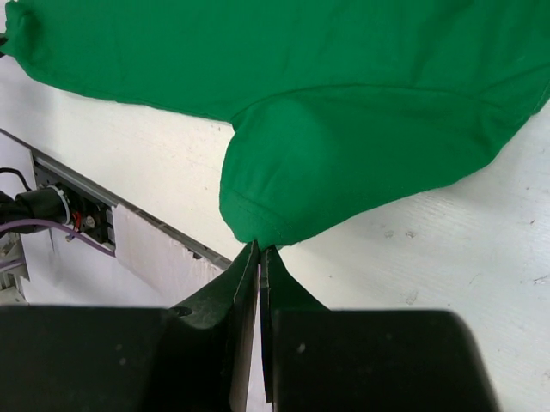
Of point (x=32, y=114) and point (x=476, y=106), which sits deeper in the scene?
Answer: point (x=32, y=114)
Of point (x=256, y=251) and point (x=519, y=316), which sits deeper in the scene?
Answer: point (x=519, y=316)
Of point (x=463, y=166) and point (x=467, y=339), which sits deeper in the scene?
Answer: point (x=463, y=166)
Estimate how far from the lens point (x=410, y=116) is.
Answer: 0.215 metres
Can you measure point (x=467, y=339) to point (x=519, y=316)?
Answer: 0.237 metres
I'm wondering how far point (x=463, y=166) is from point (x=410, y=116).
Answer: 0.045 metres
